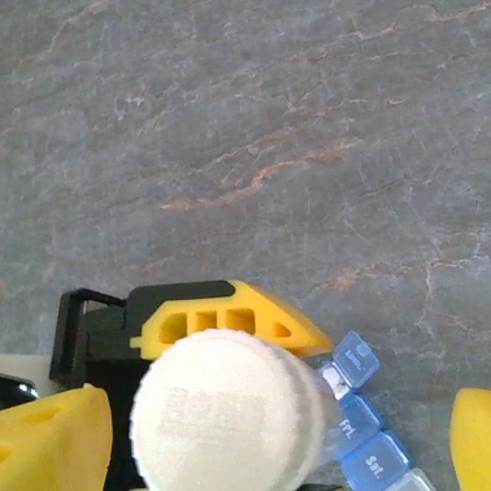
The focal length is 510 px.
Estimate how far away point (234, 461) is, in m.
0.11
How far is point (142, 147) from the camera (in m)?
0.49
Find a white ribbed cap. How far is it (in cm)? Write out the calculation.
Position in the image: (229, 417)
Opposite edges: (140, 387), (311, 469)
Size in pixels = √((311 − 140)² + (469 − 387)²) = 190 px
Actual size ≈ 4.4 cm
Distance = focal length × actual size / size in pixels = 510 × 4.4 / 190 = 11.8 cm
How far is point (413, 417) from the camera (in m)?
0.34
